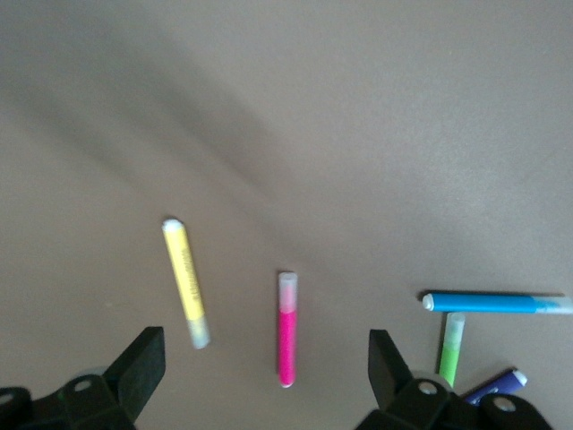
To keep a napkin apart from the yellow marker at [174, 228], which side of the photo, right or left, should it be placed on?
a: right
b: left
Answer:
a
If someone at the camera is told to take the rightmost of the two, which do they pick, the yellow marker at [174, 228] or the pink marker at [287, 278]?
a: the pink marker
b: the yellow marker
Answer:
a
